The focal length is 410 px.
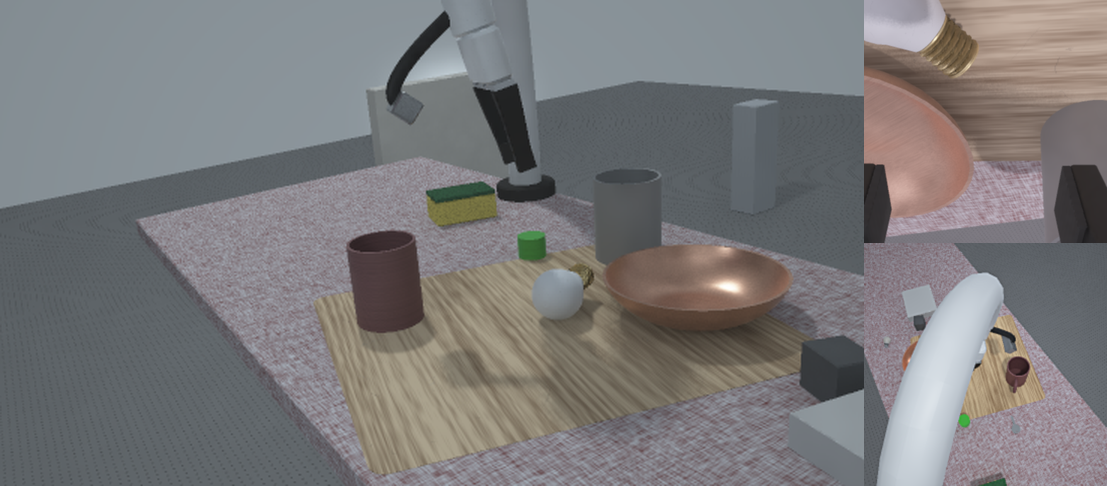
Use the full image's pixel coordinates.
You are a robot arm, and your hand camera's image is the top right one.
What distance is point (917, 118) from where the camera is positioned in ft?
0.981

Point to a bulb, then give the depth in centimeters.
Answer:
(898, 9), 18.4 centimeters

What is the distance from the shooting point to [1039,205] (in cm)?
39.3

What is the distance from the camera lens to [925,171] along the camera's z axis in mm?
332

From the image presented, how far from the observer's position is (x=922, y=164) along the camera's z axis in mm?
331

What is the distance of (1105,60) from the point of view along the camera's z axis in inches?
10.13

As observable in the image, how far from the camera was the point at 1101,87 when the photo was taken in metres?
0.274

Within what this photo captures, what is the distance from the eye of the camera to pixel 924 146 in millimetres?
321

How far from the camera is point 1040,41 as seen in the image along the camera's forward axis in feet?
0.817

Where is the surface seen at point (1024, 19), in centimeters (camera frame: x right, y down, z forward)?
(2.2, -5.8, 23.8)
